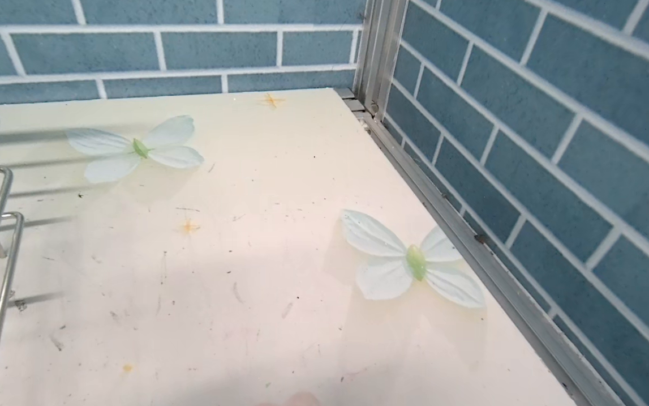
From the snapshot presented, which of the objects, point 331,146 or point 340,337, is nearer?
point 340,337

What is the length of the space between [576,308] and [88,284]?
33.6cm

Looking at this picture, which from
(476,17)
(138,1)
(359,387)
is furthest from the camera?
(138,1)

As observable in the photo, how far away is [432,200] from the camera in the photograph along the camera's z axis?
0.371 m

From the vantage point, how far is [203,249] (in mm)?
252

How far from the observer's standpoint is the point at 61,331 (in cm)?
19.6

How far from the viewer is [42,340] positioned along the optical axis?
0.190m

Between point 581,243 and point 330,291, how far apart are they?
18.6 cm

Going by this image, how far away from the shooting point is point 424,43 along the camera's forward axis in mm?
428

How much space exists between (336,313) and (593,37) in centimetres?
23.2

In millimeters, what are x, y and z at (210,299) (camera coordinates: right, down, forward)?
(-68, 55, 223)

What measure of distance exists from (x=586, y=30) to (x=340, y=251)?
0.678ft

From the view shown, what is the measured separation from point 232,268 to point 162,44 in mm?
272

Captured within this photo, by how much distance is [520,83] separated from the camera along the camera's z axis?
1.035ft

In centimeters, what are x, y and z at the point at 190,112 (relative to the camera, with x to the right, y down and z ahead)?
(-13.0, -7.9, 38.6)

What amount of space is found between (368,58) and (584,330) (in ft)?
1.153

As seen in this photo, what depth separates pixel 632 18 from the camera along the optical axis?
0.789 feet

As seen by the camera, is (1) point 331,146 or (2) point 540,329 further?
(1) point 331,146

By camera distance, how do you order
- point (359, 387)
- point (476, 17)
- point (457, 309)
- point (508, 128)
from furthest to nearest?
point (476, 17), point (508, 128), point (457, 309), point (359, 387)

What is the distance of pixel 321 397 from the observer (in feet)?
0.607

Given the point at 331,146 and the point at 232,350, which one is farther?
the point at 331,146

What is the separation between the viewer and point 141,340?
0.197 meters

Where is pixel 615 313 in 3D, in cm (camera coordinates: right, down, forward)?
(19.8, 7.2, 25.5)
